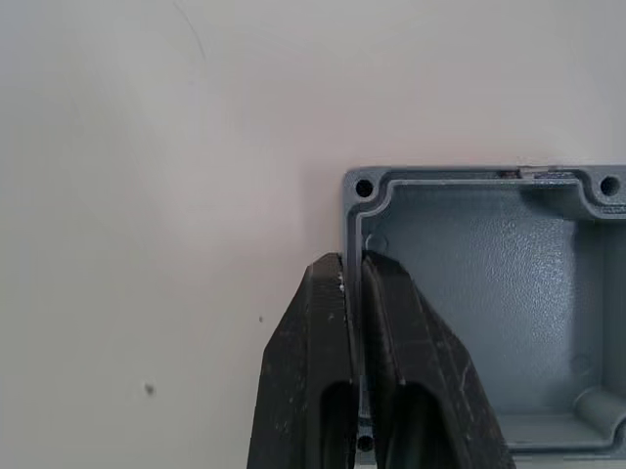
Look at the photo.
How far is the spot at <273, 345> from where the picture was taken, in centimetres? 6.6 cm
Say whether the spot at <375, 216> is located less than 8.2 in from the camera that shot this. Yep
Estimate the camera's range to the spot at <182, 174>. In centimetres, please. 10.1 cm
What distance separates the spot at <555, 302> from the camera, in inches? 3.9 in
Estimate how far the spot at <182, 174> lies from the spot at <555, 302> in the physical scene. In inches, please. 4.1 in
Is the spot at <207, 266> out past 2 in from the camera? Yep
